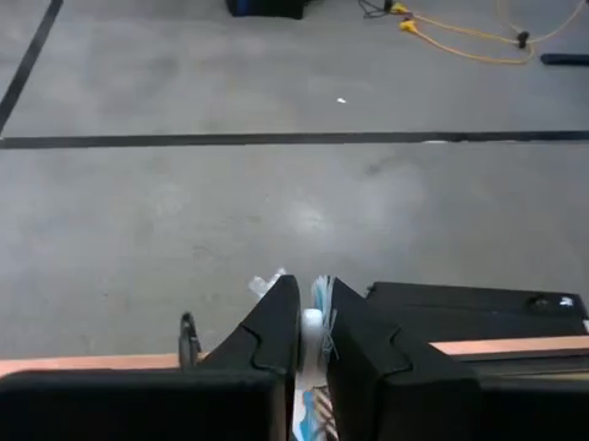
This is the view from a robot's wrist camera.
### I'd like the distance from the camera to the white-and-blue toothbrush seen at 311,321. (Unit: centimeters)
Around 10.2 centimeters

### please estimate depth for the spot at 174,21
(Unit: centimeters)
Around 230.9 centimeters

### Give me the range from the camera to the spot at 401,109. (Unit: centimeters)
Around 203.9 centimeters

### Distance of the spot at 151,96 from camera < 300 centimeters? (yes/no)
Yes

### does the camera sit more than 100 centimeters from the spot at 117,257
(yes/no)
Yes

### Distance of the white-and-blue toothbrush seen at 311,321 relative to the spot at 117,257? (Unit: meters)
Around 1.397 meters

